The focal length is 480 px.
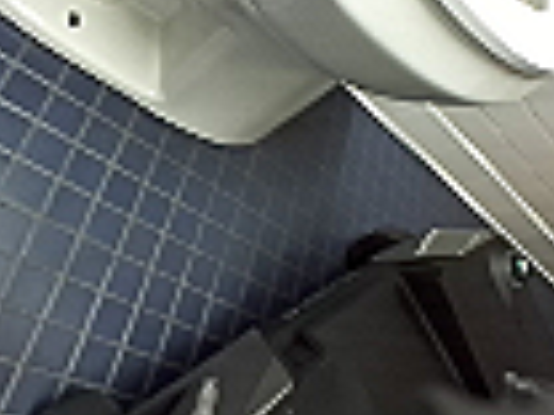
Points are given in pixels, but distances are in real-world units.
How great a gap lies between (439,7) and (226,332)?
0.524 m

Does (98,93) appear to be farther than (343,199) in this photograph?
No

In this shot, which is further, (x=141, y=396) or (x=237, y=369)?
(x=141, y=396)

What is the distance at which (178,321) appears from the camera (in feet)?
2.172

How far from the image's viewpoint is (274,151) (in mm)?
853

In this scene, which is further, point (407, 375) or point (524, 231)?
point (524, 231)

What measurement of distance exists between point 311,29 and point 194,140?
373 millimetres

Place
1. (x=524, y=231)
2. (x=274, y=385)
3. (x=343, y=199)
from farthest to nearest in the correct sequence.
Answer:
(x=524, y=231)
(x=343, y=199)
(x=274, y=385)

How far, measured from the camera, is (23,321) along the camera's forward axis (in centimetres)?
53.0

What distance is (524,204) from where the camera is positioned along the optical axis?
4.065 feet

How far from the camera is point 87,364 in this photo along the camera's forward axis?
57.0cm

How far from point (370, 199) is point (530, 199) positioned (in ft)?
1.589

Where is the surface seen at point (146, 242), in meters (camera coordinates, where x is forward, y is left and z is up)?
(0.652, 0.180, -0.048)

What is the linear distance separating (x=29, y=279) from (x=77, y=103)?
9.25 inches

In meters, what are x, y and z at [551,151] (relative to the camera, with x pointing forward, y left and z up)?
(1.050, -0.596, 0.122)

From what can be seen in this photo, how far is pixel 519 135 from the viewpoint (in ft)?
3.393

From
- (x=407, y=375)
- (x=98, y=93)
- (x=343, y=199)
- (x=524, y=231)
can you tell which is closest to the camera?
(x=407, y=375)

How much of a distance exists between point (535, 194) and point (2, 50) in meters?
1.168

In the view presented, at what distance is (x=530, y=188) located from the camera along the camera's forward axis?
118.0 cm

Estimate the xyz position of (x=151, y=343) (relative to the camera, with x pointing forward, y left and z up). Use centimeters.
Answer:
(63.0, 16.7, -18.1)

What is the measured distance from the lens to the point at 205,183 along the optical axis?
73.7cm

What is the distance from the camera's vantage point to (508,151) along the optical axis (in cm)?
108.8

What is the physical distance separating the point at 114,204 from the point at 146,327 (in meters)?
0.169
